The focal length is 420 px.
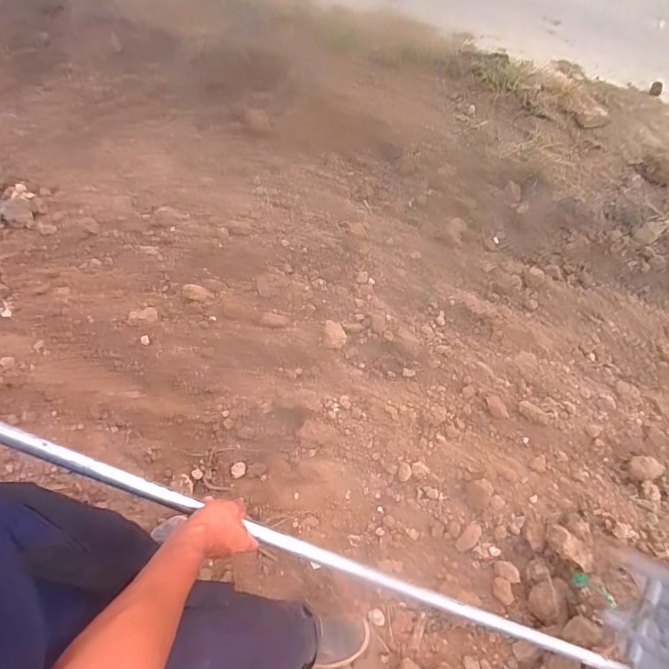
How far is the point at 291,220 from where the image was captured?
5.675 ft

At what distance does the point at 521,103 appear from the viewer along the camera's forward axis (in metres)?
1.730

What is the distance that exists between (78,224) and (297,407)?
133.2 centimetres

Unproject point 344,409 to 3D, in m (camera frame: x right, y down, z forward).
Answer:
(0.032, 0.241, 1.363)

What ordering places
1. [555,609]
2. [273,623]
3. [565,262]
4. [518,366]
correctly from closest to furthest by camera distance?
[273,623]
[555,609]
[518,366]
[565,262]

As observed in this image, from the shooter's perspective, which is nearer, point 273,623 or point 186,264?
point 273,623

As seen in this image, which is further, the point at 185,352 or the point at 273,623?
the point at 185,352

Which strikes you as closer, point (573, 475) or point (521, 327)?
point (573, 475)

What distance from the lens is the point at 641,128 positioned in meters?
1.708

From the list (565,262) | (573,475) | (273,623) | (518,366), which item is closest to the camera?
(273,623)

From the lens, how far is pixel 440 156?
1733 millimetres

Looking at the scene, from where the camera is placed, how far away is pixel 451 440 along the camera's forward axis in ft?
4.335

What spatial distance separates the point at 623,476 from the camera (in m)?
1.307

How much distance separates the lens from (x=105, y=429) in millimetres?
1421

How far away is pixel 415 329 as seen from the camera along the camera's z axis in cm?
151.2

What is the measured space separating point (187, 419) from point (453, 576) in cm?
93.2

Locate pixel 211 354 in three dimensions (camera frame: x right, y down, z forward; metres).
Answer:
(-0.437, 0.070, 1.511)

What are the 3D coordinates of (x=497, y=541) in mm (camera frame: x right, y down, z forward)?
(471, 600, 1224)

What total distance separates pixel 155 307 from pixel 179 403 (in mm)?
395

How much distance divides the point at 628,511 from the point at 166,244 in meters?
1.836

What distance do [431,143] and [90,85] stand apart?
1901 mm

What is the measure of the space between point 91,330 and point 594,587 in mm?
1769

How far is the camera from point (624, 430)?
1.345m
